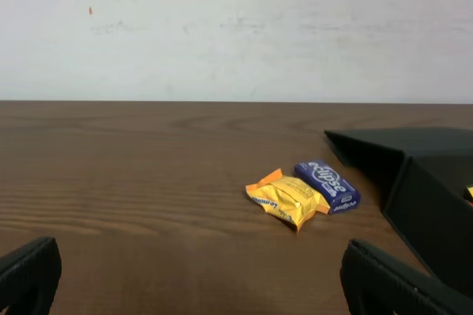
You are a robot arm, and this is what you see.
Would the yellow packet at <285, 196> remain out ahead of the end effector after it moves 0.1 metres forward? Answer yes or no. yes
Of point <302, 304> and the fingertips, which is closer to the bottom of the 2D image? point <302, 304>
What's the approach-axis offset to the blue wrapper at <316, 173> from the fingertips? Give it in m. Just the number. 0.245
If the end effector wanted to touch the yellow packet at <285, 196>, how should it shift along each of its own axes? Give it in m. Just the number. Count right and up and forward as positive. 0.094, -0.123, 0.203
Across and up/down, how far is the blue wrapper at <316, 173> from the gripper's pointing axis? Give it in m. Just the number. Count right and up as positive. 0.142, -0.120
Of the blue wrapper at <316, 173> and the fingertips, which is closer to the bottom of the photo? the fingertips
